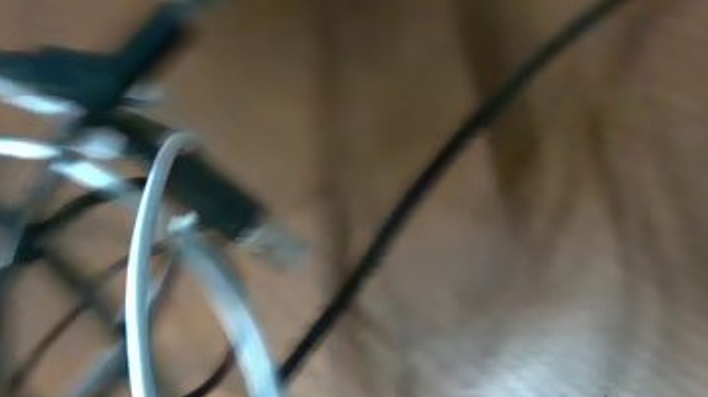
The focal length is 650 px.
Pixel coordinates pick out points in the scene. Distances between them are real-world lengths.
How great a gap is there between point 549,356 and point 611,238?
3.6 centimetres

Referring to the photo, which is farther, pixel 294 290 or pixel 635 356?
pixel 294 290

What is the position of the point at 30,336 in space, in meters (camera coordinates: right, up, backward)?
(-0.162, -0.070, -0.329)

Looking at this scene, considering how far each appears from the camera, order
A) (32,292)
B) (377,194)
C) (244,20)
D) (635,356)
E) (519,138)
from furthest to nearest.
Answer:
(32,292) → (244,20) → (377,194) → (519,138) → (635,356)

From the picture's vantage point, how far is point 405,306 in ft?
0.65

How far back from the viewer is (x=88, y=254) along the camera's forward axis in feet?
1.01

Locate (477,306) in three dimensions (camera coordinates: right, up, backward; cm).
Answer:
(3.6, -3.1, -18.4)

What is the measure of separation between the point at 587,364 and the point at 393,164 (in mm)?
86

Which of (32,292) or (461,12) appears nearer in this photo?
(461,12)

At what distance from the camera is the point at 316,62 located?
0.24 m

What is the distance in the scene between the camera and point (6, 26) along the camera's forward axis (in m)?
0.38

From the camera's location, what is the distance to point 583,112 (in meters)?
0.17

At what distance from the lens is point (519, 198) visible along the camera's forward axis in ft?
0.60

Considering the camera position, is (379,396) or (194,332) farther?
(194,332)

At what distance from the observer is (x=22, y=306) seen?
0.34 m

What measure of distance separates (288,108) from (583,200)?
115mm

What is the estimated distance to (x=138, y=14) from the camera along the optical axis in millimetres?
305

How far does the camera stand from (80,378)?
0.977 ft

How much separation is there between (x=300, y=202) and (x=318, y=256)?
0.070 ft

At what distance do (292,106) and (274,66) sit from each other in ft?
0.06

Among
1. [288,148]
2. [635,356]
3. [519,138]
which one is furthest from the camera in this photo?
[288,148]

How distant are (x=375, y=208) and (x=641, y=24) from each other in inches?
3.67

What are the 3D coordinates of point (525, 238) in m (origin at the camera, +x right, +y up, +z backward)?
(0.048, -0.011, -0.179)
